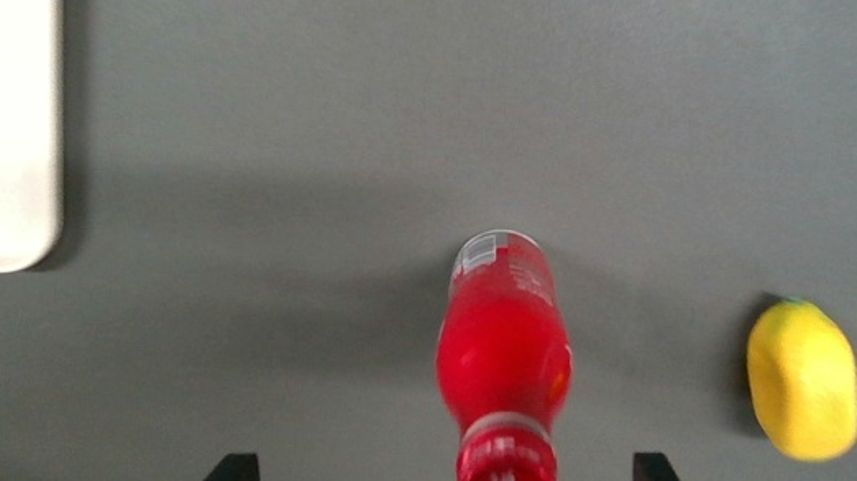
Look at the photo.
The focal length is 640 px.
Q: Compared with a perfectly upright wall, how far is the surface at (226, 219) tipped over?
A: around 90 degrees
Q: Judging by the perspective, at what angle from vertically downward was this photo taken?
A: around 15 degrees
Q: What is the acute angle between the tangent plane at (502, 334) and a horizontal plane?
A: around 69 degrees
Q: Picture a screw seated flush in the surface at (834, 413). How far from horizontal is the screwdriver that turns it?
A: around 87 degrees
